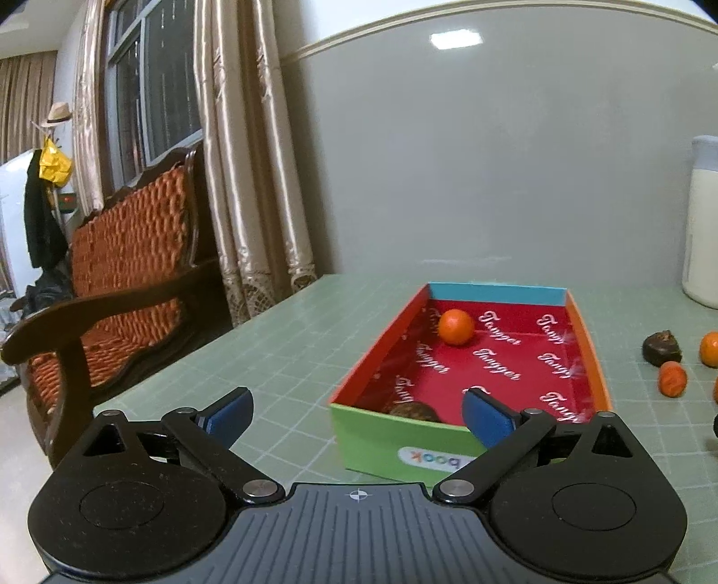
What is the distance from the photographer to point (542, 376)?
26.9cm

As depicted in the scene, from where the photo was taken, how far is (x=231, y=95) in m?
0.562

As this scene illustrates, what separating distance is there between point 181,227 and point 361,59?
1.884ft

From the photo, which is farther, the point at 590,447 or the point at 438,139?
the point at 438,139

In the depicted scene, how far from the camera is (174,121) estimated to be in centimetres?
114.3

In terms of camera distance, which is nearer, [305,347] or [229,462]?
[229,462]

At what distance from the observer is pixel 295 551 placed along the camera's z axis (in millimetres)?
44

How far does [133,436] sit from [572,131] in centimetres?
64.9

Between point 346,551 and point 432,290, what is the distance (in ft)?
1.147

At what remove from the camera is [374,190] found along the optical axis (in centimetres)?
65.3

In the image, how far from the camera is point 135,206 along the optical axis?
2.959 feet

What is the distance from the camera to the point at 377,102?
0.579m

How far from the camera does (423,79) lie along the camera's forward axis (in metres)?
0.518

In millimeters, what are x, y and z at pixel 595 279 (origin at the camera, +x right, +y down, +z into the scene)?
(425, -55, 491)

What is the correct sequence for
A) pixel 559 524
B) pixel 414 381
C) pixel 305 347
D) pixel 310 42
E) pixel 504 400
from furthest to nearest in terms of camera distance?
pixel 310 42, pixel 305 347, pixel 414 381, pixel 504 400, pixel 559 524

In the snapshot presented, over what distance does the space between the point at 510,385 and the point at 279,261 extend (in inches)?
22.52

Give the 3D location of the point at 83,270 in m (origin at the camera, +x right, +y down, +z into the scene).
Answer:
(-1.414, -0.206, 1.297)

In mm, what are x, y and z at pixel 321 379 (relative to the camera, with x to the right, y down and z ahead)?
(-36, 67, 323)

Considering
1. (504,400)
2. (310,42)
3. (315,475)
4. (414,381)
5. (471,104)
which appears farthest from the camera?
(310,42)

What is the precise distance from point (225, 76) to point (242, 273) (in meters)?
0.437

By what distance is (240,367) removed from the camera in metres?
0.365

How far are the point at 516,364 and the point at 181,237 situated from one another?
0.779 m

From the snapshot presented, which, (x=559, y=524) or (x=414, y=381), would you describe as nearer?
(x=559, y=524)
